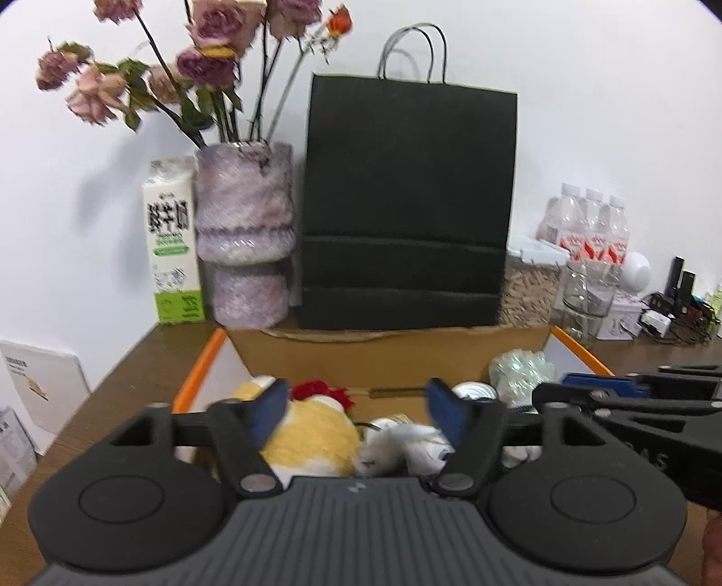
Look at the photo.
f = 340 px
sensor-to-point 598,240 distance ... 18 in
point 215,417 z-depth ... 3 in
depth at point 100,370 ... 23 in
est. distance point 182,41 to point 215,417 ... 23 in
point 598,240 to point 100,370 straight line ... 41 in
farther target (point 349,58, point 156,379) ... Point 349,58
